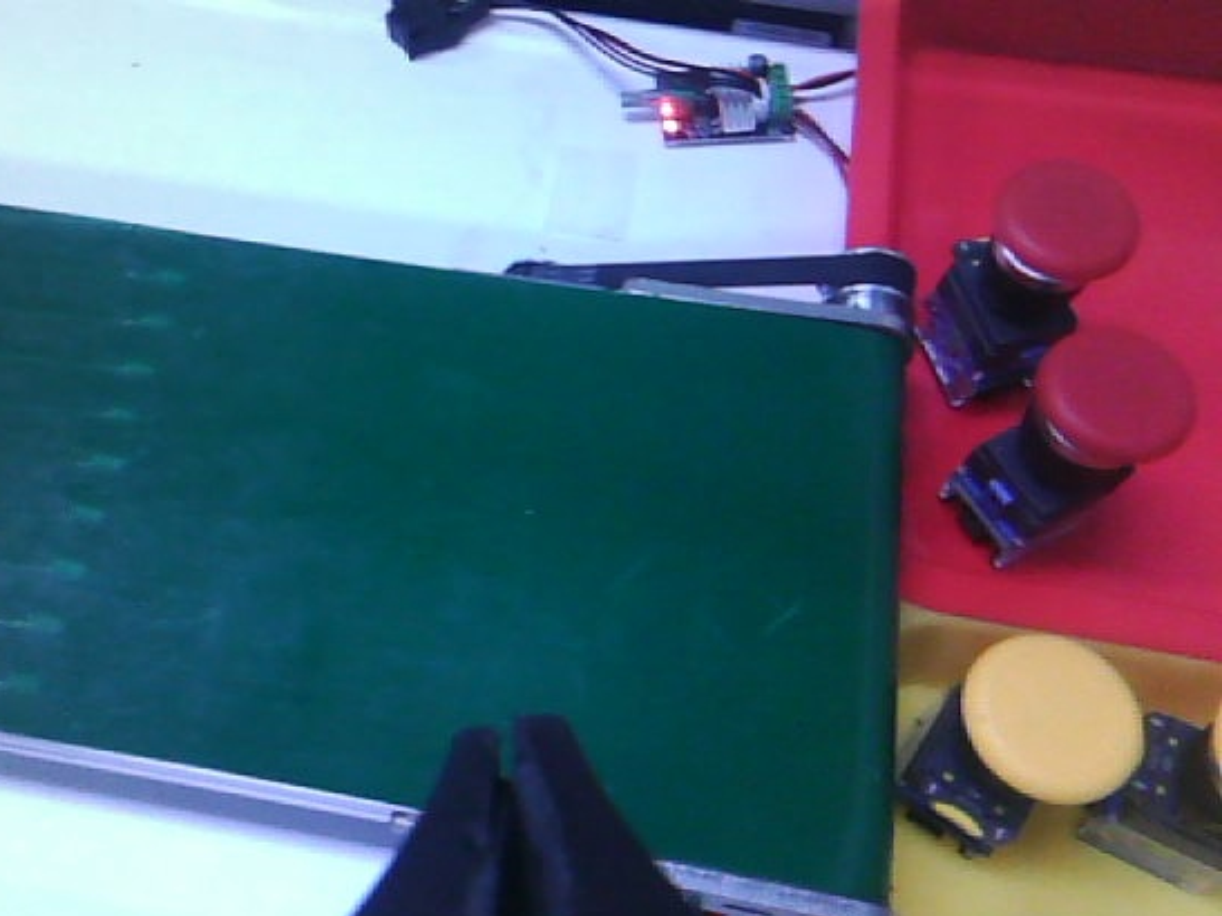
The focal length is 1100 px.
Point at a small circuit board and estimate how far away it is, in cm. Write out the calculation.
Pixel: (742, 106)
Edge pixels: (624, 109), (791, 96)
Size in the image = √((791 - 624)² + (109 - 96)²) = 168 px
Physical size ≈ 6.2 cm
Depth = focal length · physical size / size in the image = 1100 · 6.2 / 168 = 40.6 cm
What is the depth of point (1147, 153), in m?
0.40
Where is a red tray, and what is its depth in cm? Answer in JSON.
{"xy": [977, 90], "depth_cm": 41.7}
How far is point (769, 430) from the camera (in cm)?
28.5
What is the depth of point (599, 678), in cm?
25.9
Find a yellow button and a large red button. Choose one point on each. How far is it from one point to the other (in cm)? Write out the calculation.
Yellow button: pixel (1051, 713), depth ≈ 24.6 cm
Large red button: pixel (1066, 217), depth ≈ 30.0 cm
Gap in the image plane ≈ 12.8 cm
Depth gap = 30.0 - 24.6 = 5.4 cm
Total distance = √(gap in the image plane² + depth gap²) = √(12.8² + 5.4²) = 13.9 cm
